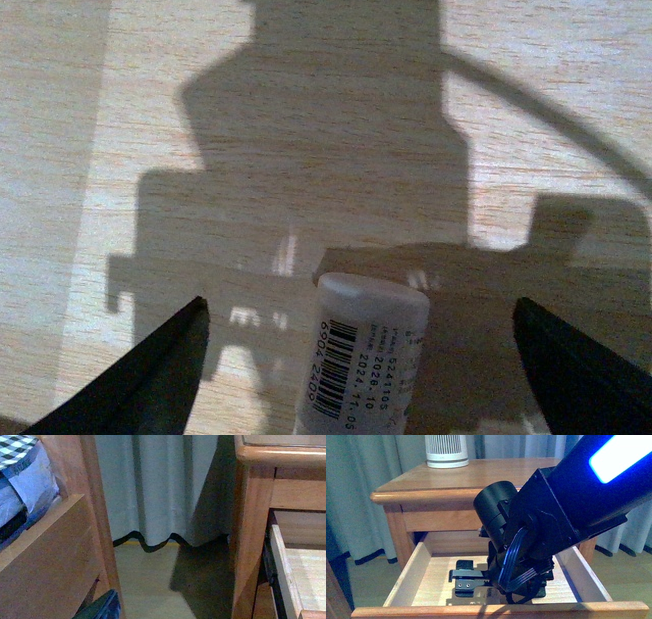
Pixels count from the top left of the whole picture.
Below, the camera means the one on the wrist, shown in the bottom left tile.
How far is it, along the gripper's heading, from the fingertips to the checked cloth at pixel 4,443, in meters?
0.316 m
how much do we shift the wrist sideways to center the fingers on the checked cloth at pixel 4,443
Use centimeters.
27.9 cm left
